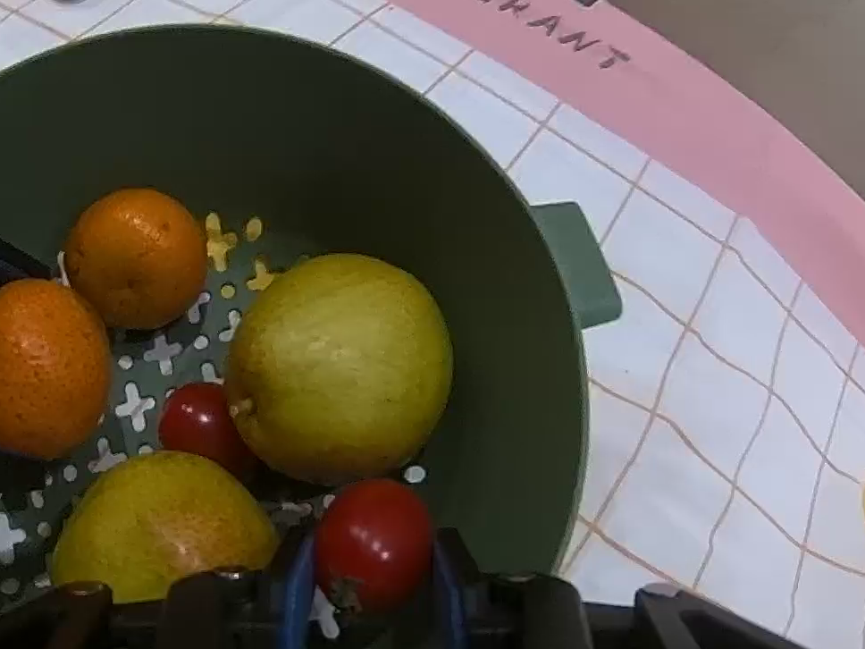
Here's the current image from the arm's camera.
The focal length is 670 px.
Q1. Drawing a vertical line through the yellow fruit seen at (342, 358), how many of the small orange fruit seen at (35, 362) and the yellow fruit seen at (342, 358) lie strictly to its right in the picture: one or none? Return JSON.
A1. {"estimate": "none"}

Q2. Ignoring the half of the frame that the small orange fruit seen at (35, 362) is in, which half remains to look at, right or left? Return JSON.
A2. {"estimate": "right"}

